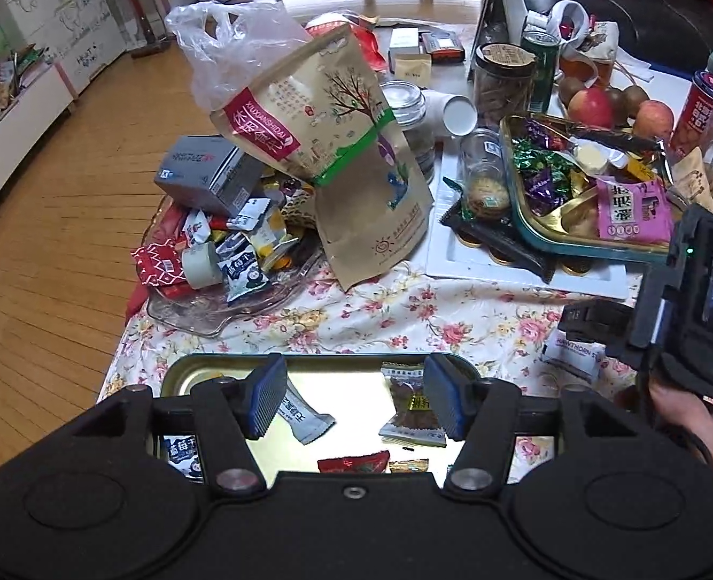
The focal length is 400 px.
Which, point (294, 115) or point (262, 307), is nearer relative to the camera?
point (294, 115)

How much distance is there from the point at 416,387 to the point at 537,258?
0.182 m

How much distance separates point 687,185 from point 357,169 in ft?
1.438

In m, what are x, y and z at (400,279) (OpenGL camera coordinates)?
(0.045, 0.011, -0.409)

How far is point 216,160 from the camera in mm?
396

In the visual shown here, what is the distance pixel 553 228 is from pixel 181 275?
0.398 metres

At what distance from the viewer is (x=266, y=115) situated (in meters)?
0.314

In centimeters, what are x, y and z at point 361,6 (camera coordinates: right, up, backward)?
(2.5, 139.2, -160.7)

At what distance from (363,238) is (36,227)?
4.312ft

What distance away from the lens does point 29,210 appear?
111.6 cm

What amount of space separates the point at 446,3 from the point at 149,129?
4.841ft

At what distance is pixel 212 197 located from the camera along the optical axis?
40.2cm

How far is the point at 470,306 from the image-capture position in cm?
38.9

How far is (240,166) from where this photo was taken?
16.20 inches

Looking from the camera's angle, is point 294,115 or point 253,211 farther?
point 253,211

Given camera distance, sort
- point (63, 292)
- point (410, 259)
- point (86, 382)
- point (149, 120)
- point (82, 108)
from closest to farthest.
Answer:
point (410, 259), point (86, 382), point (63, 292), point (149, 120), point (82, 108)

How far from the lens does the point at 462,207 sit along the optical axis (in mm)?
405

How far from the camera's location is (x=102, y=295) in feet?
2.786

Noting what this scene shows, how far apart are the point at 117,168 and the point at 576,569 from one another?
4.703ft

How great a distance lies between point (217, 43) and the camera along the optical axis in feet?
1.015

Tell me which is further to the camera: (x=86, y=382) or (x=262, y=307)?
(x=86, y=382)

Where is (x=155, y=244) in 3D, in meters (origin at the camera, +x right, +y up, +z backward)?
(-0.250, 0.054, -0.450)

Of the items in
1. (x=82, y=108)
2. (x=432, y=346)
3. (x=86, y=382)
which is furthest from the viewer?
(x=82, y=108)
